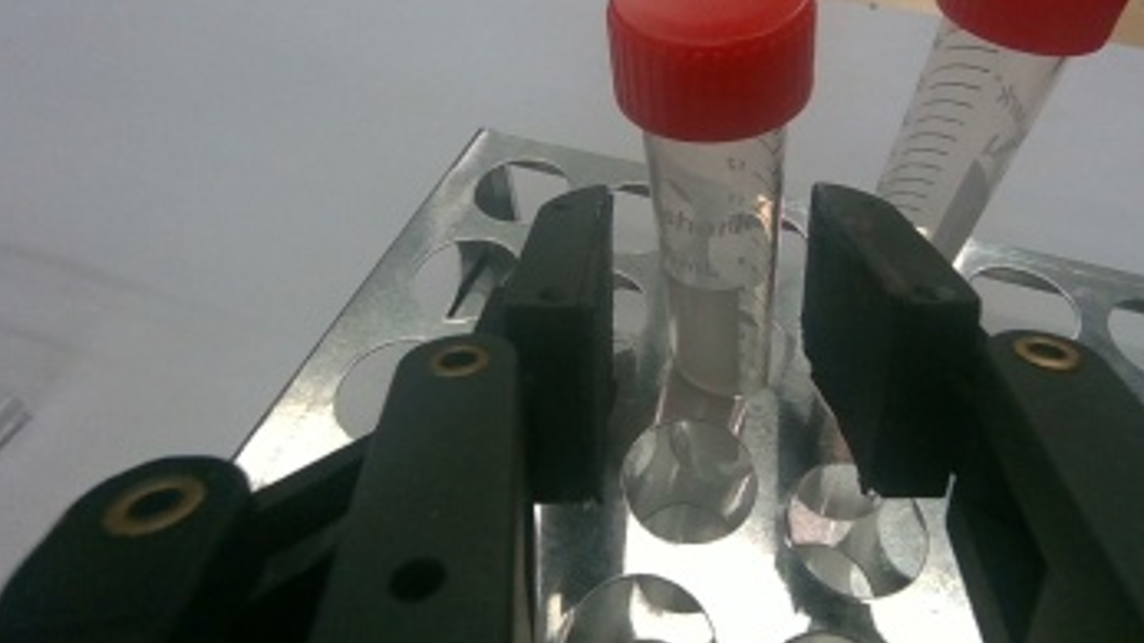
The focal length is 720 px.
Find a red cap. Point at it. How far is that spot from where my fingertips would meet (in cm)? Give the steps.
Where the fingertips would meet: at (715, 295), depth ≈ 11.2 cm
Red cap: at (710, 14), depth ≈ 6.8 cm
Ahead = object depth - fingertip depth = 6.8 - 11.2 = -4.4 cm
Right of the fingertips ≈ -0.4 cm
Down from the fingertips ≈ -2.9 cm
Straight-line distance = √(ahead² + right² + down²) = √((-4.4)² + (-0.4)² + (-2.9)²) = 5.3 cm
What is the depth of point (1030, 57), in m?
0.086
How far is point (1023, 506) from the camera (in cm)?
6.1
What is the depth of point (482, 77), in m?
0.291
